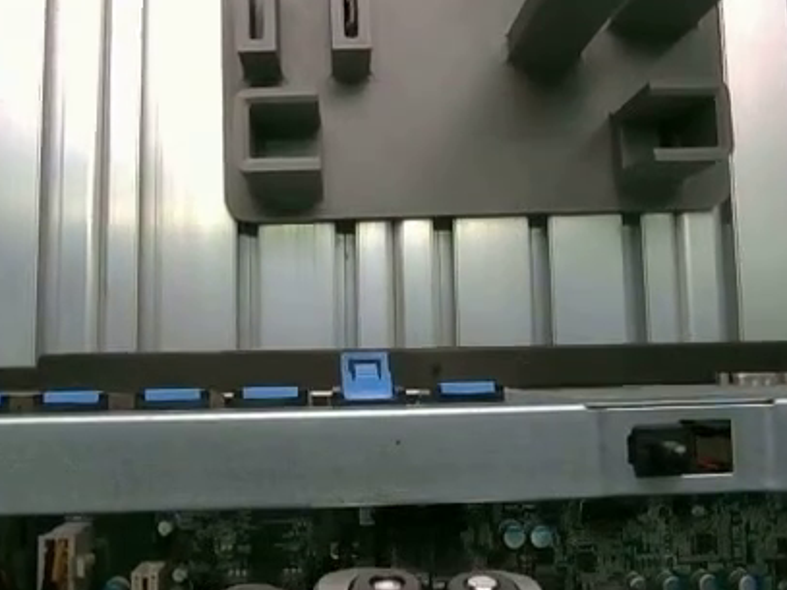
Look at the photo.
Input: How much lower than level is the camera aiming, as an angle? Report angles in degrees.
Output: 82
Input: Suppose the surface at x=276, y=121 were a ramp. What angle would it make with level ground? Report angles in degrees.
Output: 83
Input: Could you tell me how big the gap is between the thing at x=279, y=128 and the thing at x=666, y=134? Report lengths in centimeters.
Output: 11.9
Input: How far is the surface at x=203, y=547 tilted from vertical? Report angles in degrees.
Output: 88
